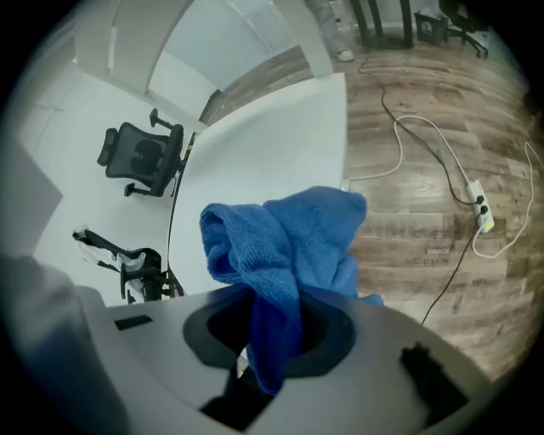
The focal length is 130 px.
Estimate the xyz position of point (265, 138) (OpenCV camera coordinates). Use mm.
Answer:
(-13, -106, 158)

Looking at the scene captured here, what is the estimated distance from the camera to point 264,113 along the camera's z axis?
6.61 inches

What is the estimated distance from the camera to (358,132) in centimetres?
46.6

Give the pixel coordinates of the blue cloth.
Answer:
(285, 254)

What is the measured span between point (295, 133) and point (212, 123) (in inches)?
76.88

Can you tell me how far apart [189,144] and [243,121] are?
2.074 meters

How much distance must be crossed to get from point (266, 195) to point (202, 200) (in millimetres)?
145

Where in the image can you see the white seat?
[254,169]

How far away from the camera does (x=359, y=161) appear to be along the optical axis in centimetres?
45.9

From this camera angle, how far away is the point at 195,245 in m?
0.216

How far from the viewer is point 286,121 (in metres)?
0.145

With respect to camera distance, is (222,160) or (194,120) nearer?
(222,160)

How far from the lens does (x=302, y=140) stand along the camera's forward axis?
0.130m

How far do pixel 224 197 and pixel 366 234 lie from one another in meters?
0.491

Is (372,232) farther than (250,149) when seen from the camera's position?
Yes

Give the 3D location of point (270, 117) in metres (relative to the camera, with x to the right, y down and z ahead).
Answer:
(-0.006, -0.145, 0.160)

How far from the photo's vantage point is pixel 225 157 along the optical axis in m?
0.200

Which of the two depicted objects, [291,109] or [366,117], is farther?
[366,117]

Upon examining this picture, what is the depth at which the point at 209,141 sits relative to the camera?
249mm
